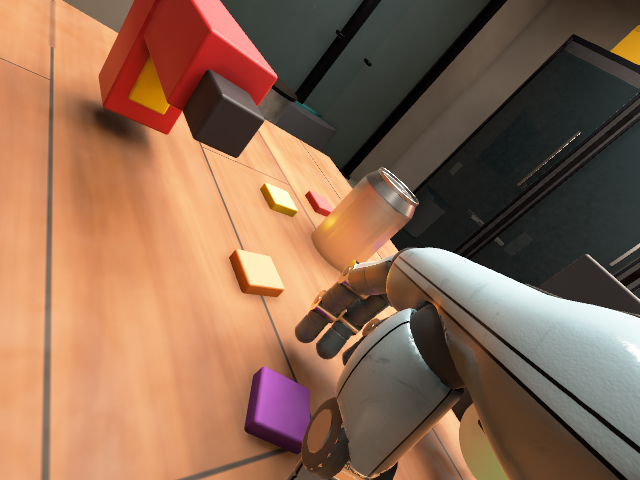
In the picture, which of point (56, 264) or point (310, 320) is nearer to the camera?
point (56, 264)

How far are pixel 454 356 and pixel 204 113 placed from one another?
0.15m

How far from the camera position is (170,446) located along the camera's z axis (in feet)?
0.49

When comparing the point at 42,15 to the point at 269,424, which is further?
the point at 42,15

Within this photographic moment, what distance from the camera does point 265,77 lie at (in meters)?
0.20

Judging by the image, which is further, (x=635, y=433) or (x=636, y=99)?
(x=636, y=99)

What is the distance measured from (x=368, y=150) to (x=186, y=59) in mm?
4210

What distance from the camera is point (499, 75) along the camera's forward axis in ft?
13.52

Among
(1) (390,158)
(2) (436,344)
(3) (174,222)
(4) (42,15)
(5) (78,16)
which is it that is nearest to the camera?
(2) (436,344)

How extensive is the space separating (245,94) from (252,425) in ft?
0.56

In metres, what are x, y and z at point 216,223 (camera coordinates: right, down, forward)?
(-0.084, -0.013, 0.292)

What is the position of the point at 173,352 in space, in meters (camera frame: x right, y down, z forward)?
(-0.074, 0.057, 0.183)

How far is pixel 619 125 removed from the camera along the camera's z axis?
2.36 metres

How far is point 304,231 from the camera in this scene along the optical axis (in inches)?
15.61

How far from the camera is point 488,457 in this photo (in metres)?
0.23

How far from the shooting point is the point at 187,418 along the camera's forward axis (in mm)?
164

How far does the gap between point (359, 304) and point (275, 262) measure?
10.5 cm

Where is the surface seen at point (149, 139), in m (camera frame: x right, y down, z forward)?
(-0.149, -0.088, 0.314)

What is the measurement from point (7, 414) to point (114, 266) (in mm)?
86

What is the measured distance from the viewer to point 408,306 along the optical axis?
0.12 metres

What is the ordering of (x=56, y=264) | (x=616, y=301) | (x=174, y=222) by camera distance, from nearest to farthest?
(x=56, y=264), (x=616, y=301), (x=174, y=222)

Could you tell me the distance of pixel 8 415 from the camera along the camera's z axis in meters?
0.12

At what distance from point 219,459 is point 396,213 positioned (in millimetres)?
256
